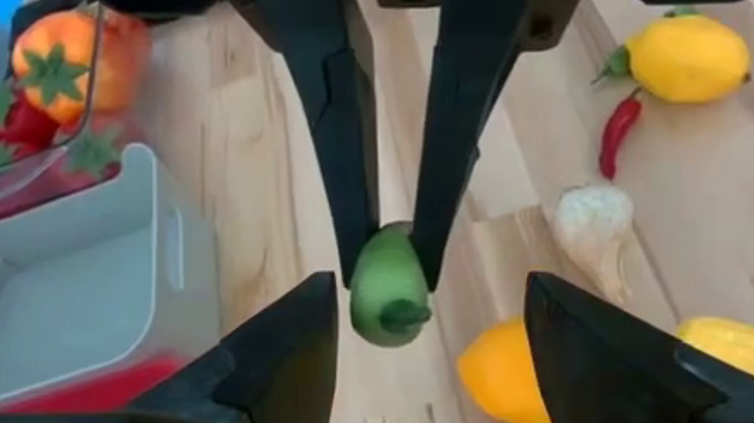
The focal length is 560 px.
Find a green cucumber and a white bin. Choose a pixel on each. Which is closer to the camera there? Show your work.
Green cucumber: at (392, 312), depth ≈ 9.8 cm
White bin: at (33, 300), depth ≈ 40.5 cm
Depths: 9.8 < 40.5
Answer: green cucumber
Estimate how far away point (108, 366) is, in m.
0.280
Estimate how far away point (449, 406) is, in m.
0.302
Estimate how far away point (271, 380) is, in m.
0.066
